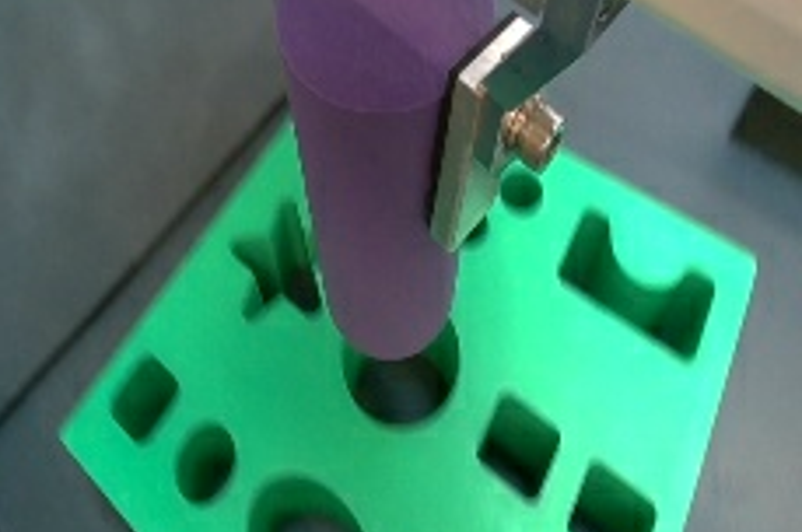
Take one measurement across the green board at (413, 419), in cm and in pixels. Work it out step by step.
Physical span ≈ 25.1 cm
Edge pixels: (127, 338), (692, 499)
Span in pixels = √((692 - 127)² + (499 - 338)²) = 587 px
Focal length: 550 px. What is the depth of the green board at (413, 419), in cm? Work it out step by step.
Depth = focal length × physical span / span in pixels = 550 × 25.1 / 587 = 23.5 cm
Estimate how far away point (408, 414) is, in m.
0.281
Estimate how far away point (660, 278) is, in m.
0.253
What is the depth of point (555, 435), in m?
0.231
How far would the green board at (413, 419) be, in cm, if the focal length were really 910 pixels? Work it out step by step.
Depth = focal length × physical span / span in pixels = 910 × 25.1 / 587 = 38.9 cm
